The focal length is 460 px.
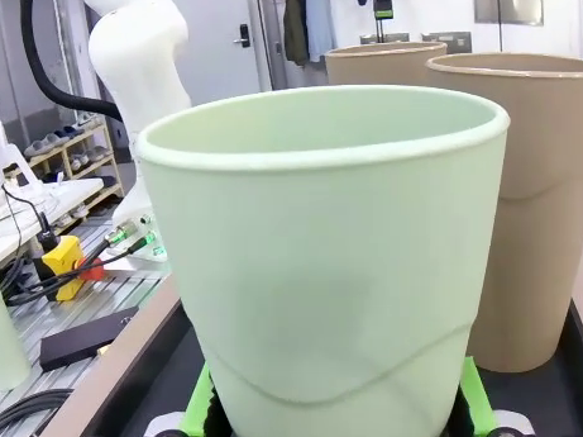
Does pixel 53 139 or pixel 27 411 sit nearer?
pixel 27 411

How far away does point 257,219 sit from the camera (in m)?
0.068

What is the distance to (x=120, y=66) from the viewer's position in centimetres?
55.8

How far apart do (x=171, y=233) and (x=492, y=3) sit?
3.970m

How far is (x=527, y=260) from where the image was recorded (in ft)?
0.601

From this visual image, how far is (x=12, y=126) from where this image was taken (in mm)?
2612

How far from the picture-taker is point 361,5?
3.451 meters

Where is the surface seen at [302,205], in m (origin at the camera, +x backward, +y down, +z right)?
(-0.066, -0.002, 0.002)

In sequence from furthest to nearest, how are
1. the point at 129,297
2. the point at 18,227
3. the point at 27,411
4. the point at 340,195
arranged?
the point at 18,227 → the point at 129,297 → the point at 27,411 → the point at 340,195

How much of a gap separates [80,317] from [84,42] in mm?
4697

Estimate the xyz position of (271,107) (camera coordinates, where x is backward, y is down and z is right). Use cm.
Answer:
(-12.6, -3.1, -0.6)

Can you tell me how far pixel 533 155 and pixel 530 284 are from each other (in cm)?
6.5

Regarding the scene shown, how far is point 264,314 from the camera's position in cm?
7.8

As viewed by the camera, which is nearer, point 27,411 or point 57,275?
point 27,411

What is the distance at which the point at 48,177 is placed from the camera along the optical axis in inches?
109.95

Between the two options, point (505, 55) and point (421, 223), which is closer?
point (421, 223)

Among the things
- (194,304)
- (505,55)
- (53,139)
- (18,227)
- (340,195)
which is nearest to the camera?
(340,195)

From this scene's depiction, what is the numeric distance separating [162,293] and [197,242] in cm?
29.2

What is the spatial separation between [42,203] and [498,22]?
3.610 metres

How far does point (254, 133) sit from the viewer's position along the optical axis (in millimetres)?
126

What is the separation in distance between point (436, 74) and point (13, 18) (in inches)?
131.03

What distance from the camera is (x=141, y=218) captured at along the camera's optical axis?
27.27 inches

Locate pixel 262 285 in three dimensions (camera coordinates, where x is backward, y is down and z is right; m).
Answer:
(-0.074, 0.011, -0.005)
